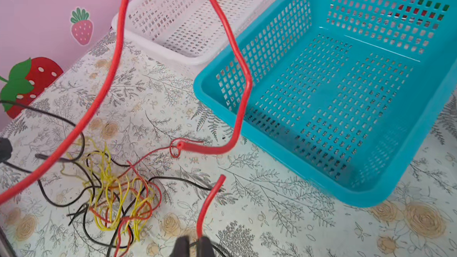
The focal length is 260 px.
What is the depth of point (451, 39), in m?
0.376
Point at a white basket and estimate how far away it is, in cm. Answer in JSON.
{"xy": [174, 26], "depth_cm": 63.8}
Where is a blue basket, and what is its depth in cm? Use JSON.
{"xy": [360, 48], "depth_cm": 47.3}
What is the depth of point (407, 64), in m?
0.431
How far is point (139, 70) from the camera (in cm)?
59.1
